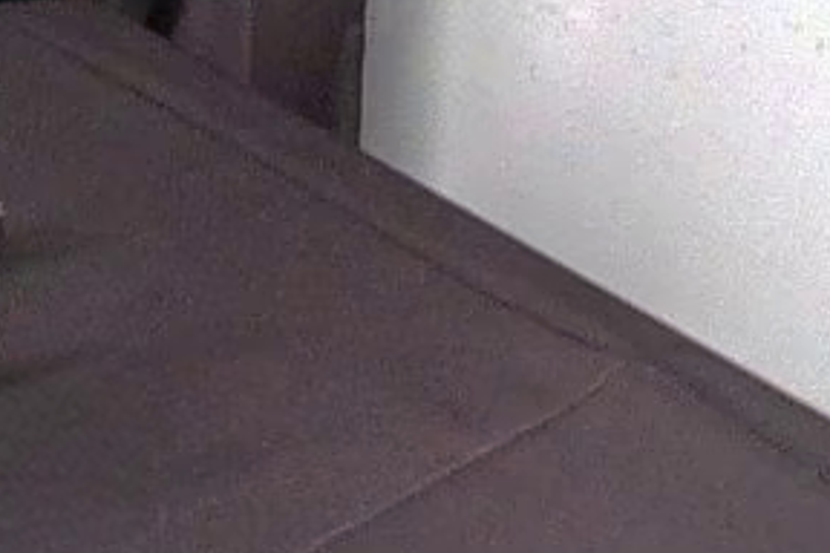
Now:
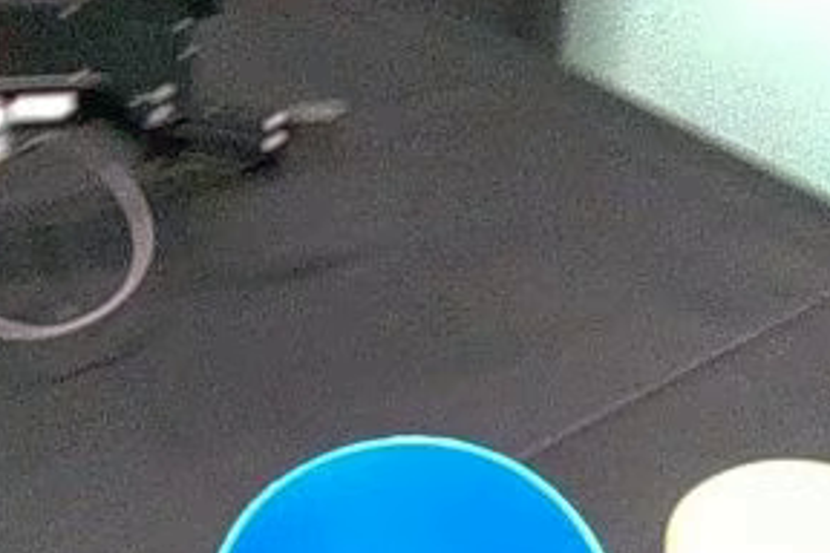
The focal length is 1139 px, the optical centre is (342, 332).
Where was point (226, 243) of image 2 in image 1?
out of view
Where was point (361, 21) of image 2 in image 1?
[129, 94]
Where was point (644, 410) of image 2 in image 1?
[367, 537]
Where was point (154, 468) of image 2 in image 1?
out of view
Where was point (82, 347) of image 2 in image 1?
out of view
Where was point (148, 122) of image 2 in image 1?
out of view
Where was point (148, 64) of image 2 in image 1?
out of view
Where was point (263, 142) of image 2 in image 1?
out of view
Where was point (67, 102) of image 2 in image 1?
out of view
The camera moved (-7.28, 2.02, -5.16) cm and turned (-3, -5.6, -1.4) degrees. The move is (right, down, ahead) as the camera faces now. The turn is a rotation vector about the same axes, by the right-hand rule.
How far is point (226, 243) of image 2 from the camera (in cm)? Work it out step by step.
In image 1: out of view, so can't triangulate
Depth ≈ 54.5 cm
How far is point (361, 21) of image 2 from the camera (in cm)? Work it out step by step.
In image 1: (129, 94)
Lens distortion: small
Without the rotation = (129, 94) rotated by (3, 5.6, 1.4) degrees = (247, 31)
Parallax in x = 247 - 361 = -114 px
Pixels from centre = 247 - 342 = -95 px
Depth = (focal length · move right - pixels from centre · move ahead) / parallax = (1139 · (-7.28) - (-95) · (-5.16)) / (-114) = (-8291.92 - 490.2) / (-114) = -8782.12 / (-114) = 77.0 cm
